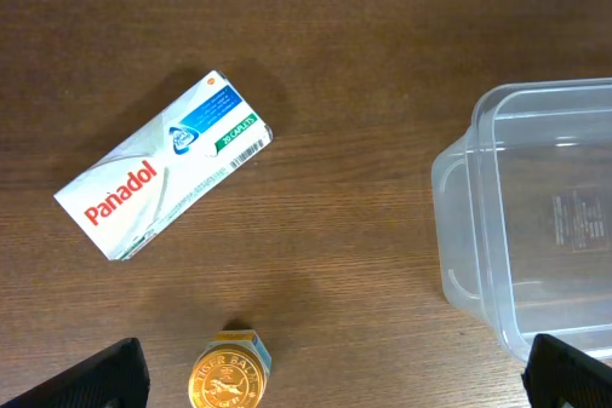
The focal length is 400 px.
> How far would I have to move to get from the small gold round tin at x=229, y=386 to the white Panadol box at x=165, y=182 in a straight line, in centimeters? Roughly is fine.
12 centimeters.
